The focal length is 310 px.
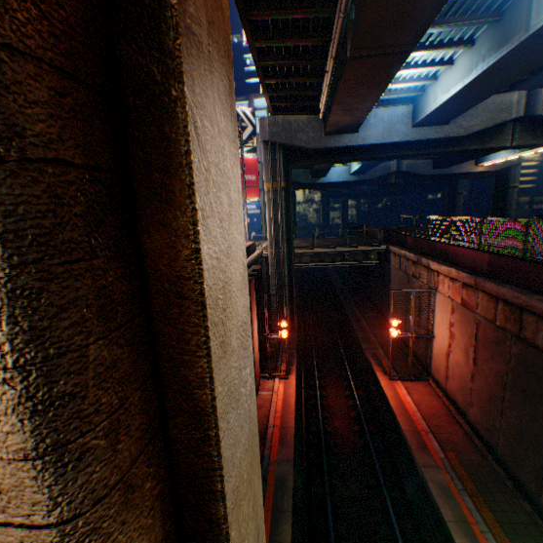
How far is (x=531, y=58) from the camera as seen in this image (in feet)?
38.5

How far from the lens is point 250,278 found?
1579 cm

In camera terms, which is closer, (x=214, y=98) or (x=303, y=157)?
(x=214, y=98)

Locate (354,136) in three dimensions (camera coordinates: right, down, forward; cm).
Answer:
(531, -864, 2077)

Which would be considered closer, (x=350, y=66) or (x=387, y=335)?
(x=350, y=66)

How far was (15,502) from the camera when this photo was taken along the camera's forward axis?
1.33m

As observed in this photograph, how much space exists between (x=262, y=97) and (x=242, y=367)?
210 ft

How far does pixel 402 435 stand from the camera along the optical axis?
12.9 meters

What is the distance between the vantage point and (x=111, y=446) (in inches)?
60.6

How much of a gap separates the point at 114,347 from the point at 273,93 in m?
18.8

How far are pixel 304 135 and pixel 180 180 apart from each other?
21.1 meters

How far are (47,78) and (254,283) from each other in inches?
622

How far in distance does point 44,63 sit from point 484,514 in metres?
13.4

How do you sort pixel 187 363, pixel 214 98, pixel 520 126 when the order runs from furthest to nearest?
pixel 520 126 > pixel 214 98 > pixel 187 363

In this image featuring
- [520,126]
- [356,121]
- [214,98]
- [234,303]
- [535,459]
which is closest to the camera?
[214,98]

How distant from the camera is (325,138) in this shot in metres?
20.9

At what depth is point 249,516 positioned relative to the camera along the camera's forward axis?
9.75ft

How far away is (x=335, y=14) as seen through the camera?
10436mm

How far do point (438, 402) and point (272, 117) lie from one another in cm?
1908

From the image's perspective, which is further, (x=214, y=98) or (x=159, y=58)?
(x=214, y=98)

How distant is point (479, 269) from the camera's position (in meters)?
12.3

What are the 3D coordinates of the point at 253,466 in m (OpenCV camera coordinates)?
(-0.20, 2.16, 3.35)

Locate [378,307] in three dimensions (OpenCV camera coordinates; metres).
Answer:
(9.41, 3.25, 27.74)
